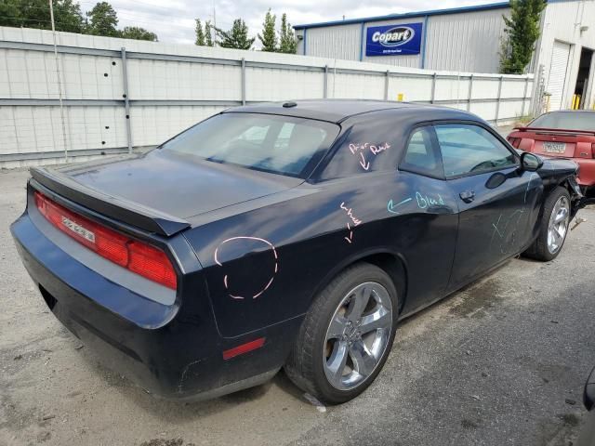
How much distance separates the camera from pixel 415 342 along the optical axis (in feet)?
10.7

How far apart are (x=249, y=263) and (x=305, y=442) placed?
96 cm

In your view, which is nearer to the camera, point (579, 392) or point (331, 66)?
point (579, 392)

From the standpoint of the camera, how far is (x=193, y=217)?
2037 millimetres

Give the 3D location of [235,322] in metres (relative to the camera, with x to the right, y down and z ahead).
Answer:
(-0.26, 0.42, 2.02)

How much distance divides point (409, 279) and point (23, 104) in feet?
26.8

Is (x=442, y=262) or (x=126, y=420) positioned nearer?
(x=126, y=420)

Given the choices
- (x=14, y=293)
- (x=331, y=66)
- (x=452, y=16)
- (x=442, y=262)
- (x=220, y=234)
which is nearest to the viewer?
(x=220, y=234)

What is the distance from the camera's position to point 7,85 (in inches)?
323

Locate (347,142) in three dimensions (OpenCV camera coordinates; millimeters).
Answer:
(280, -452, 2721)

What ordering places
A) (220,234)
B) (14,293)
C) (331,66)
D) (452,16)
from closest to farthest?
(220,234)
(14,293)
(331,66)
(452,16)

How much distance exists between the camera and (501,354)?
3146mm

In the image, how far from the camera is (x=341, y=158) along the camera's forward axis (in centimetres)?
265

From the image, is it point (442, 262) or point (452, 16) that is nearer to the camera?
point (442, 262)

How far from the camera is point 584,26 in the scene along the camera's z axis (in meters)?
28.2

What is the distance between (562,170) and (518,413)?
9.45 feet

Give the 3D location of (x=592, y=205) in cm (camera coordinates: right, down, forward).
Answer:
(469, -27, 770)

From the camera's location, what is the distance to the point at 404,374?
2902 millimetres

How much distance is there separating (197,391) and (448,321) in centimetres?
219

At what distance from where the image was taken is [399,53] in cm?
3044

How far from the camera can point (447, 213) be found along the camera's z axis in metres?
3.02

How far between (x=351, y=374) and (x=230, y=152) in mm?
1517

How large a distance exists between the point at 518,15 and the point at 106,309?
2649 cm
